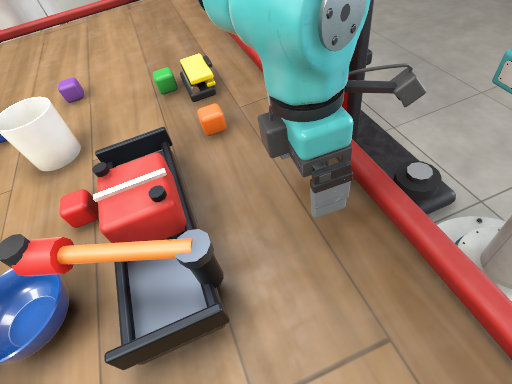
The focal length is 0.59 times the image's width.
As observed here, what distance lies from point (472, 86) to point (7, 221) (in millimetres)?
2301

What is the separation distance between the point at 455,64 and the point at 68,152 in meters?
2.36

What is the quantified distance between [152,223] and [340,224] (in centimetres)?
22.6

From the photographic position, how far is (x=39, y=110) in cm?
54.5

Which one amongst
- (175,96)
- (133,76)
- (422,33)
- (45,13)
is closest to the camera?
(175,96)

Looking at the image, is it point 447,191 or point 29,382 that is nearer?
point 29,382

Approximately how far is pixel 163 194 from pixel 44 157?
0.32 m

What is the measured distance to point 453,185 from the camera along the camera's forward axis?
1.45 m

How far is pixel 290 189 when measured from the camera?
437 millimetres

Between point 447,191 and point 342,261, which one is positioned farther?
point 447,191

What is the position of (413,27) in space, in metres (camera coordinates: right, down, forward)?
(1.240, -1.295, 2.444)

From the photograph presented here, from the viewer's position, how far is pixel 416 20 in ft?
8.23

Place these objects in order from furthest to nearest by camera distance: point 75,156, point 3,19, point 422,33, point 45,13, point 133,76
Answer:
point 422,33 → point 45,13 → point 3,19 → point 133,76 → point 75,156

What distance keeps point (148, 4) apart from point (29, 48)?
396 millimetres

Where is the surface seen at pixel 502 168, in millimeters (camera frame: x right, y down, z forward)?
(1164, -111, 1465)

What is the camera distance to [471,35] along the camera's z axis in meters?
2.24

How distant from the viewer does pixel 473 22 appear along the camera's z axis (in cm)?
235.3

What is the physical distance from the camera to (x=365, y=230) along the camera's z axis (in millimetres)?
377

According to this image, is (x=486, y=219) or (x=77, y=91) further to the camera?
(x=486, y=219)

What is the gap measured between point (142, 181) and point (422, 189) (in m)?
1.22

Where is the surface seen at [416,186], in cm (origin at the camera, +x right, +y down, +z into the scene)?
(66.2, -2.3, 128.0)

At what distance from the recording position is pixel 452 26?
2.36 m

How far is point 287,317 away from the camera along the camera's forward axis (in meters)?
0.33
